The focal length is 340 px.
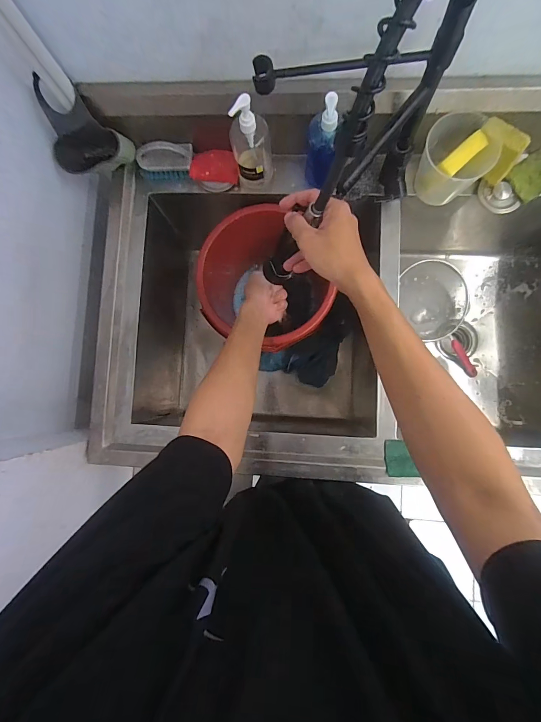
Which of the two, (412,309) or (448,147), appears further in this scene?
(412,309)

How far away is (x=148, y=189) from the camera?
2.427 ft

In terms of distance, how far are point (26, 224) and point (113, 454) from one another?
46.5 cm

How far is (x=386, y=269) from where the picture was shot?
27.35 inches

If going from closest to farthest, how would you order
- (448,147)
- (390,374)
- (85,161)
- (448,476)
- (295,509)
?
(448,476), (390,374), (295,509), (448,147), (85,161)

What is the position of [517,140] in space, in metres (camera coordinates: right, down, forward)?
(0.420, -0.376, 0.585)

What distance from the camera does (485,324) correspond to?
0.964 m

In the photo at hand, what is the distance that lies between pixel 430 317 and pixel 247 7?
0.787 m

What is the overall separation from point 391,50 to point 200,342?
0.875 meters

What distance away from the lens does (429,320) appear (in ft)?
3.208

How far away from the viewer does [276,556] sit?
0.357 m

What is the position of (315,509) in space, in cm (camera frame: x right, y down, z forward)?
(6.6, 22.0, 50.9)

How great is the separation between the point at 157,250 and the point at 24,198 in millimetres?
256

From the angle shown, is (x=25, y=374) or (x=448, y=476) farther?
(x=25, y=374)

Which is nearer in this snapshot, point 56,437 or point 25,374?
point 25,374

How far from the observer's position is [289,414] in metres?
0.992

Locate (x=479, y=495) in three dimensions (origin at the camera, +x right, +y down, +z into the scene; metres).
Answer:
(0.186, 0.119, 0.305)

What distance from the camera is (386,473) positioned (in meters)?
0.660

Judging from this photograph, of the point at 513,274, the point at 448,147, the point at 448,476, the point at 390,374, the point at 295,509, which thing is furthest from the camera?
the point at 513,274

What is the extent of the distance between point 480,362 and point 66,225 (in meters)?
1.090

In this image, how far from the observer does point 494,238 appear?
3.086ft

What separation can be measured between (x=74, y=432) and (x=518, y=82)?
1.093m

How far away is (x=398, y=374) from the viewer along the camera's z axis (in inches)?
14.05
